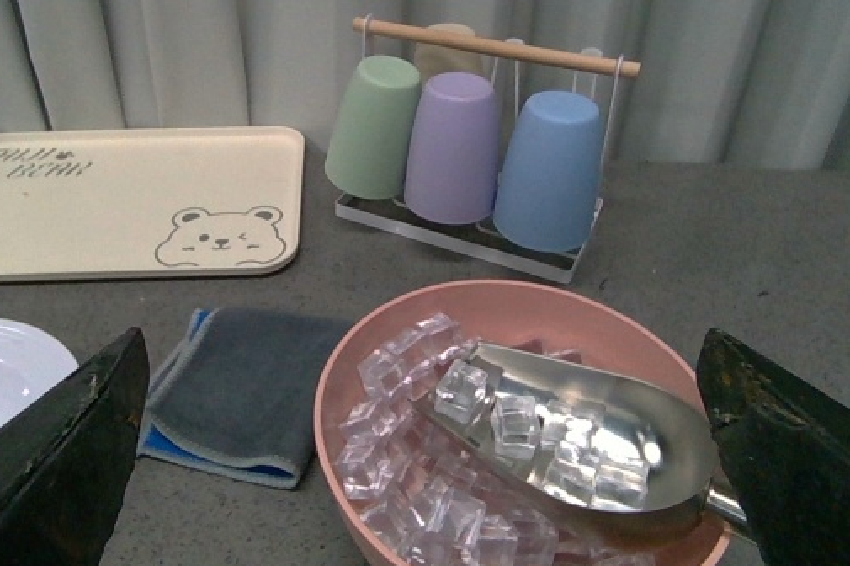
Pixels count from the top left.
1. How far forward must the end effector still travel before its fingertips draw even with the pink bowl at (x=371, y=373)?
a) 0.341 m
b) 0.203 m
b) 0.203 m
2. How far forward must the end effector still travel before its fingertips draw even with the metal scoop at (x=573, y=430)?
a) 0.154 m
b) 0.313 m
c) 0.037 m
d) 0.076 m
a) 0.154 m
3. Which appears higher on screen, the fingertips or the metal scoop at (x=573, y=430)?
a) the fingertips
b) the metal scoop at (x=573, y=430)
a) the fingertips
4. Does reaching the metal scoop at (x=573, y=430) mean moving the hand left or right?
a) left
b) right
b) right
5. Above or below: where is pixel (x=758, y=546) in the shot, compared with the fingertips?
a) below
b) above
a) below
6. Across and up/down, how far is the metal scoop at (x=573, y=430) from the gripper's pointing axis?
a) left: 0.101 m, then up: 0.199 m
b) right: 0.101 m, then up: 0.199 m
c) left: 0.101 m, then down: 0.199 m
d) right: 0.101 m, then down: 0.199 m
d) right: 0.101 m, then down: 0.199 m
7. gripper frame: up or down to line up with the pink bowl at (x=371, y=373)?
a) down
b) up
a) down
